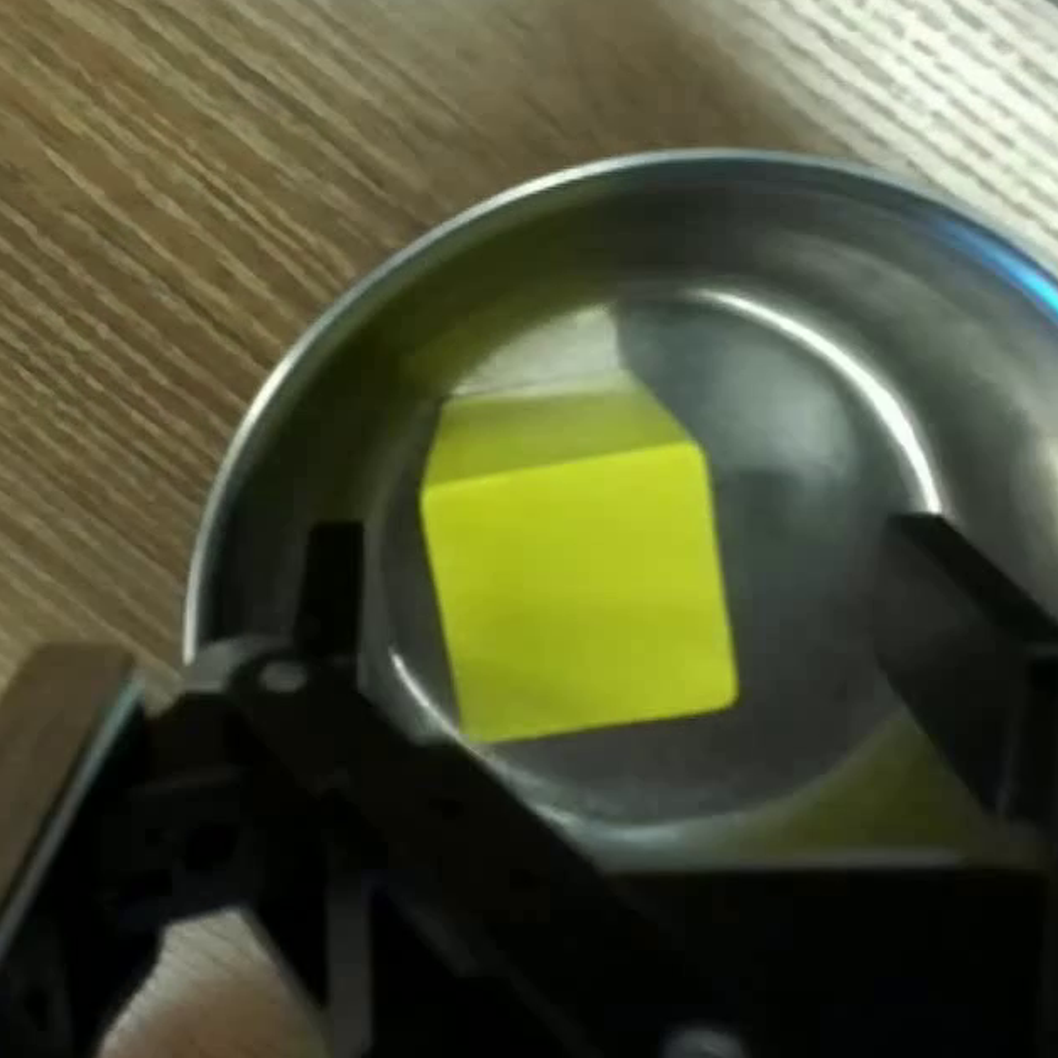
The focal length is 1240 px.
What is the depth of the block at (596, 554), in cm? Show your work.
True size ~ 3.4 cm
Endpoints: (432, 579), (716, 537)
Size in the image = sqrt((716 - 432)**2 + (579 - 537)**2) = 287 px
Distance from the camera = focal length * true size / size in the image = 1240 * 3.4 / 287 = 14.7 cm
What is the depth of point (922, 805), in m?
0.19
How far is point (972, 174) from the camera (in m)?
0.19
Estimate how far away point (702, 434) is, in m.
0.19
